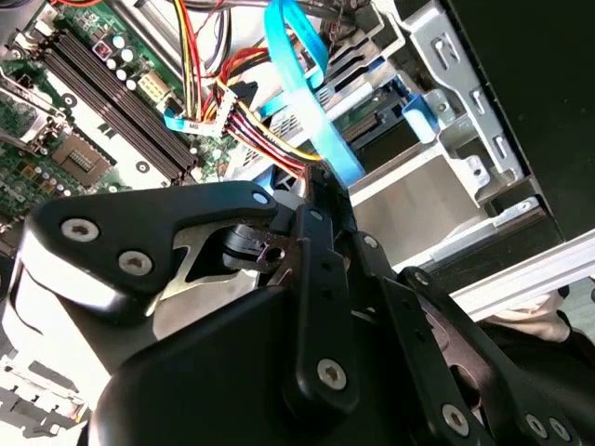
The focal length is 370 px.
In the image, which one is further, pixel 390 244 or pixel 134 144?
pixel 134 144

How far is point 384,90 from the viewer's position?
15.6 centimetres

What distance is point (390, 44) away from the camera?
18.2 centimetres

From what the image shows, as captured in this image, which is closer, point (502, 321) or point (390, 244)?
point (390, 244)

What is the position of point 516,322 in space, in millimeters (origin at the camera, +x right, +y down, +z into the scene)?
(433, 200, 717)

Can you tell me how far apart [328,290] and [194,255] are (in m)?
0.04

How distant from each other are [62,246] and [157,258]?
17 mm

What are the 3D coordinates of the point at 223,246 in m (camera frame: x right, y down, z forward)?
(-0.022, 0.008, 0.111)

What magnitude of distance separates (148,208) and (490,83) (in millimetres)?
117

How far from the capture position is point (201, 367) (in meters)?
0.06

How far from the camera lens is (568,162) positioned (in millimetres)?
141

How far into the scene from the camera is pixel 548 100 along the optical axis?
0.13 m

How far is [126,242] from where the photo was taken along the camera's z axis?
7.4 cm

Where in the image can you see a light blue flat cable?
(302,75)

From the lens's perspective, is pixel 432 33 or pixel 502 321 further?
pixel 502 321

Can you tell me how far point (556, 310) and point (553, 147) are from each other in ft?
2.59

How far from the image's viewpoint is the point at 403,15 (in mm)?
119

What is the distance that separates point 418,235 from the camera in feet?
0.71
